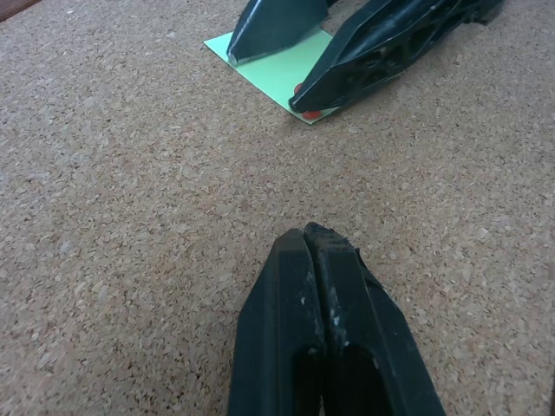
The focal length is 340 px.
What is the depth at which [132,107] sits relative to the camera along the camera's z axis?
0.136 meters

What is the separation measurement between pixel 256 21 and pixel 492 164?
0.109m

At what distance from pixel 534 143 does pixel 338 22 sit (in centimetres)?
10.5

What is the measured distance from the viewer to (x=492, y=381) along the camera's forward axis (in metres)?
0.085

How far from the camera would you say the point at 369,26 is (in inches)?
4.70

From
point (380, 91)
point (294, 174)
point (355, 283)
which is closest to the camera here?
point (355, 283)

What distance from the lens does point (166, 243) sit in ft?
0.342

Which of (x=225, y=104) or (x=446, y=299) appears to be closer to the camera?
(x=446, y=299)

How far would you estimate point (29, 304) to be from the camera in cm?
9.4

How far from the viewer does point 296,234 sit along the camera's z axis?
0.318 ft

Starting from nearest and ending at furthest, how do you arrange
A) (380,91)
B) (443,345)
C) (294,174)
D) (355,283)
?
1. (355,283)
2. (443,345)
3. (294,174)
4. (380,91)

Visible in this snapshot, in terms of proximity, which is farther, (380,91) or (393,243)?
(380,91)

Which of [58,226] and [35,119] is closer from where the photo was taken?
[58,226]

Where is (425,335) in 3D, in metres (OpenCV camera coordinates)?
(0.039, 0.034, 0.091)

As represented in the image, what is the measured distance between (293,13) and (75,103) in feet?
0.329

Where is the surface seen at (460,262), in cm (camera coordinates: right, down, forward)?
(5.5, 1.6, 10.2)

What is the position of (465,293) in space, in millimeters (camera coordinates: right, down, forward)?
(54, 24, 97)

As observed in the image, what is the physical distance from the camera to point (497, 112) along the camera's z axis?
137 millimetres

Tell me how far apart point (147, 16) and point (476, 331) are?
0.194 metres

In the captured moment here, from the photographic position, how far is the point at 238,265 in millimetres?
101

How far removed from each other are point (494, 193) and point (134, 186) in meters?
0.122

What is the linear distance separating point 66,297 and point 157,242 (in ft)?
0.094

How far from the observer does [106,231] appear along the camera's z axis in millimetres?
106
